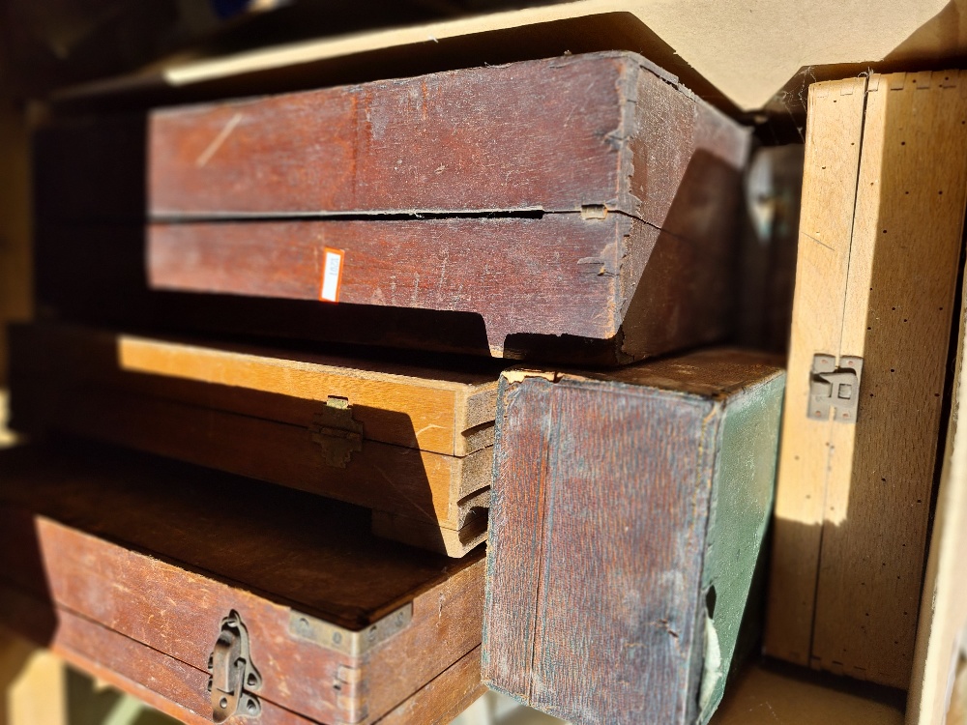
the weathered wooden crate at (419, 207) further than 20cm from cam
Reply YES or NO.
YES.
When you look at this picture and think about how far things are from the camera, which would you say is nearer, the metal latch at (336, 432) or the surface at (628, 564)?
surface at (628, 564)
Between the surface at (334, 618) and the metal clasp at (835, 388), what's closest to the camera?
surface at (334, 618)
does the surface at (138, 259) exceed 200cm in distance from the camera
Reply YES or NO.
NO.
